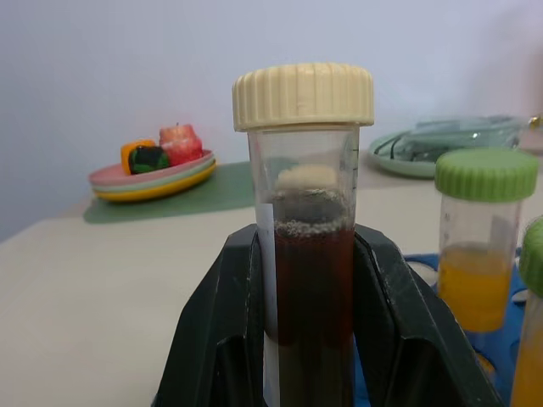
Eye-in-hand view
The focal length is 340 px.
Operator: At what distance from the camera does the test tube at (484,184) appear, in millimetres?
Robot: About 121 mm.
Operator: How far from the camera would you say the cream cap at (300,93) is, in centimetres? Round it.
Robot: About 7 cm.
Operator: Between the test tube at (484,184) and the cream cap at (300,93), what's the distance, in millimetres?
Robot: About 90 mm.
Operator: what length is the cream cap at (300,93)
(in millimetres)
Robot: About 32 mm.
